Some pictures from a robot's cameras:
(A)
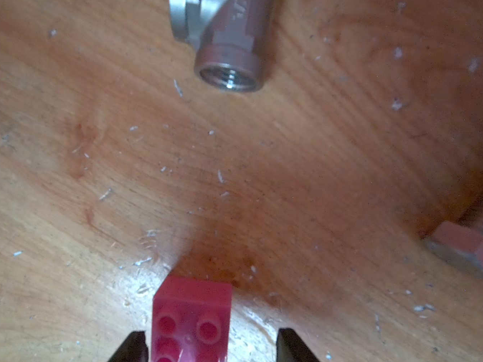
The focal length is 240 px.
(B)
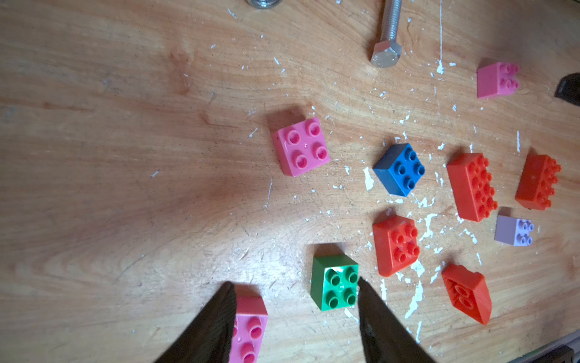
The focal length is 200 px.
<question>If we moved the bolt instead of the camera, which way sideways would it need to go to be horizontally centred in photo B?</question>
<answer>left</answer>
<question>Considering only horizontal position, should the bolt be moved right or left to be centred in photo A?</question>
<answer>left</answer>
